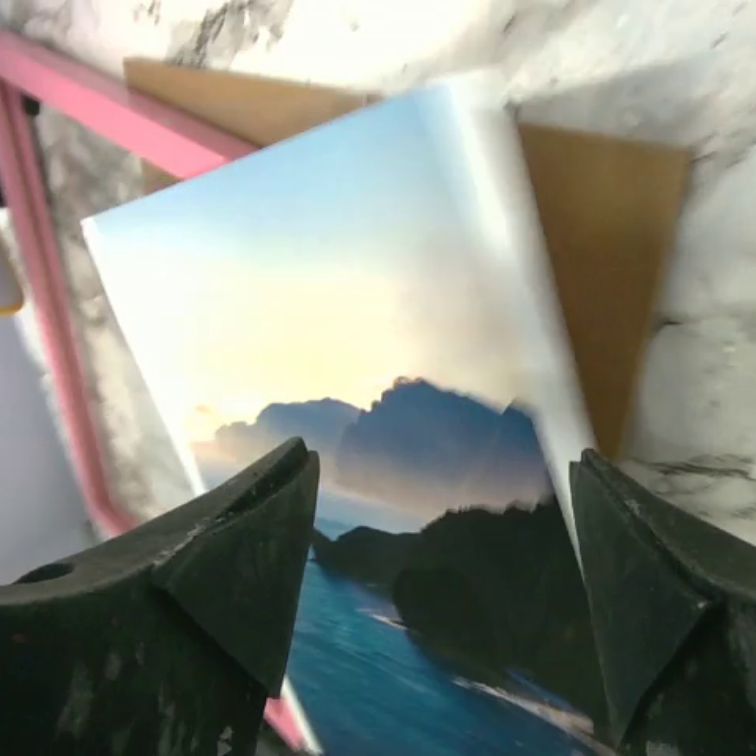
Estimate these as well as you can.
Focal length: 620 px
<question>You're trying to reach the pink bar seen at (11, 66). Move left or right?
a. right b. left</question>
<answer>b. left</answer>
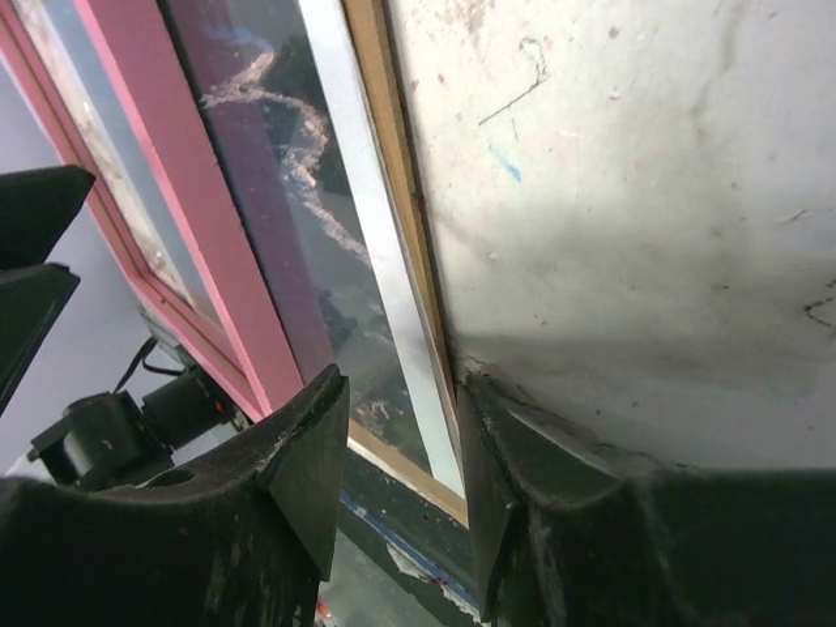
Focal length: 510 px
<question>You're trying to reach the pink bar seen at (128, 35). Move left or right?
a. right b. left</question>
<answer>b. left</answer>
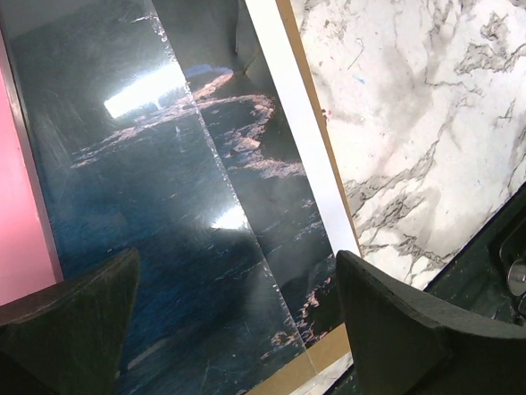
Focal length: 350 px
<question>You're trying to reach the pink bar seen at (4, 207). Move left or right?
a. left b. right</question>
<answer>a. left</answer>
